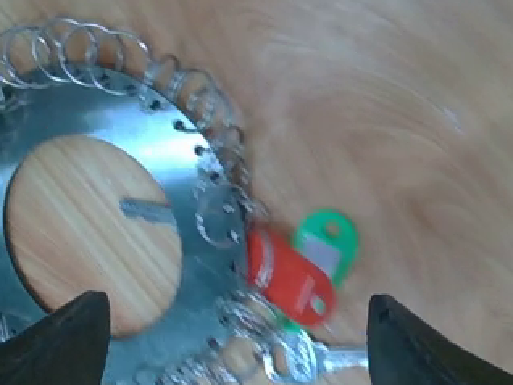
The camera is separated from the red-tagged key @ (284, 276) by 21.9 cm.
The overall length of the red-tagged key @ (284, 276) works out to 3.9 cm.
